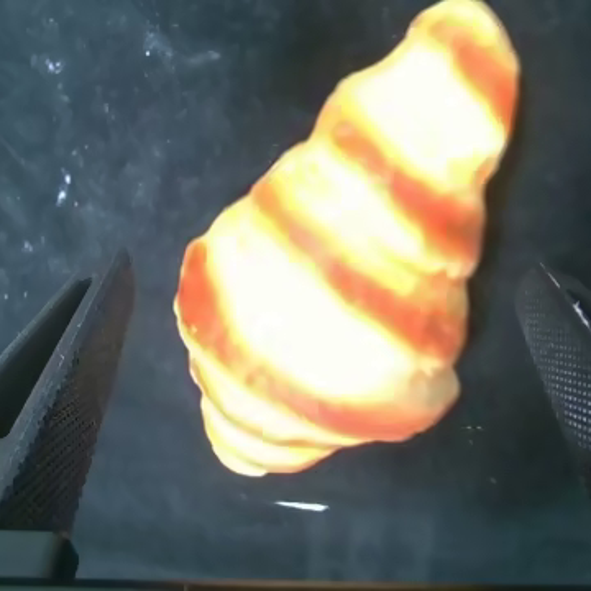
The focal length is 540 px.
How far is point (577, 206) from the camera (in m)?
0.147
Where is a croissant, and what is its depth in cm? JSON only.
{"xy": [319, 306], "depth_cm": 12.5}
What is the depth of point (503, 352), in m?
0.171
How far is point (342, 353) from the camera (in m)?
0.127
